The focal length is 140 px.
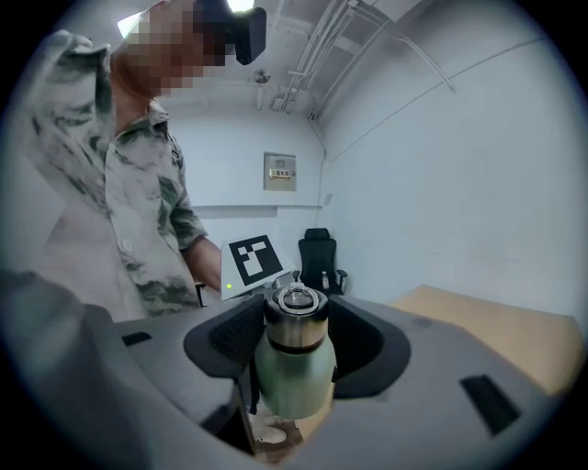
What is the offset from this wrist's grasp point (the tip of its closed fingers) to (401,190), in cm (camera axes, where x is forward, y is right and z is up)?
(93.0, 96.6, 40.7)

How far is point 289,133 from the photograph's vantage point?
2.134 metres

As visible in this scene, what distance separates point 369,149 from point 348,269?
1.551 meters

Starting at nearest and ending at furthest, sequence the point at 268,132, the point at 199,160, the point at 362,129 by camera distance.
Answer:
the point at 362,129 < the point at 199,160 < the point at 268,132

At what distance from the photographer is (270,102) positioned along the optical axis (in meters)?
1.911

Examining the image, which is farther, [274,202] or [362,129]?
[274,202]

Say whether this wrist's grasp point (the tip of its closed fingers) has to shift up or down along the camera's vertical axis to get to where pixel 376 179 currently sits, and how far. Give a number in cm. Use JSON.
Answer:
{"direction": "up", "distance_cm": 59.5}

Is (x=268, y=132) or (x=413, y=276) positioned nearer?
(x=413, y=276)

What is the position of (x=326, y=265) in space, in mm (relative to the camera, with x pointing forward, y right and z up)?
(2049, 488, -545)

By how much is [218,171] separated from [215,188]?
0.276 m

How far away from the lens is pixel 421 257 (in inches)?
34.18

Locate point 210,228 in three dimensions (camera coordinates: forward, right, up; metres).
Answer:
(1.952, -1.287, 0.029)

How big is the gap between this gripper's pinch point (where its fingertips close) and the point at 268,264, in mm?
70

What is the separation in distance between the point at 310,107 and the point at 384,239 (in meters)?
2.532

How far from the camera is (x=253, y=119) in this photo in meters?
1.955

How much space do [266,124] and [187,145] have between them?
1.355 m

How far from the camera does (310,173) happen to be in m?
2.251

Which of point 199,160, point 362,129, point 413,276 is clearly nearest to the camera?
point 413,276

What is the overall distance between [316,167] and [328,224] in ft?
3.309

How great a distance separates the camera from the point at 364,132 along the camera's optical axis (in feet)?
4.510

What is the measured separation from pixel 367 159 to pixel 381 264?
119.6 centimetres

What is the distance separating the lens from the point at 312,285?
187.2cm

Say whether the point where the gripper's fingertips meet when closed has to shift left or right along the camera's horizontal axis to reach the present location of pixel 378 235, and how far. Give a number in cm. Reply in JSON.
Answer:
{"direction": "right", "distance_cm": 89.2}

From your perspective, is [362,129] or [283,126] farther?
[283,126]

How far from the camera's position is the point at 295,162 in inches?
86.30

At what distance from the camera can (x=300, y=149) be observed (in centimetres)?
219.2

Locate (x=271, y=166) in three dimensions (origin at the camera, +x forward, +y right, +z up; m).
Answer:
(2.091, -0.368, 1.014)
